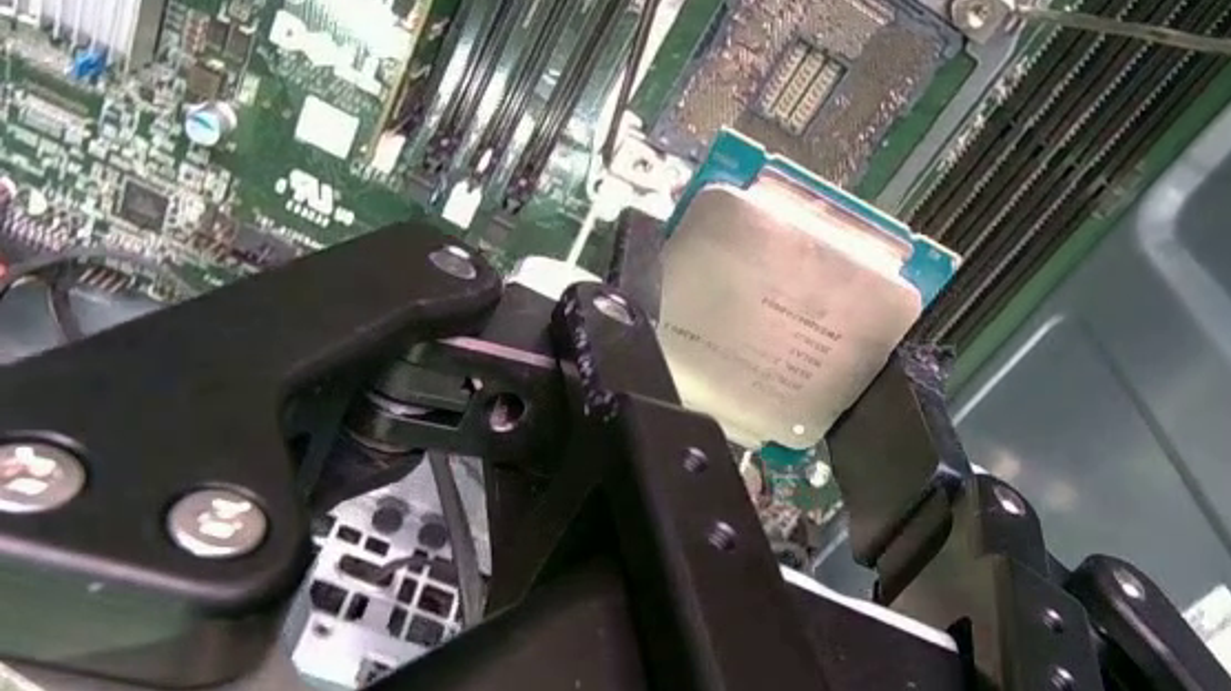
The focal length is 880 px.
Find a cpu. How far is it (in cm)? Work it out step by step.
Position in the image: (787, 311)
Endpoints: (664, 244), (882, 367)
Apparent size = √((882 − 664)² + (367 − 244)²) = 250 px
Actual size ≈ 4.2 cm
Distance = focal length × actual size / apparent size = 880 × 4.2 / 250 = 14.8 cm
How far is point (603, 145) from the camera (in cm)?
21.4
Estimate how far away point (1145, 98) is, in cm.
20.7
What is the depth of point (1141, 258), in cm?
21.8
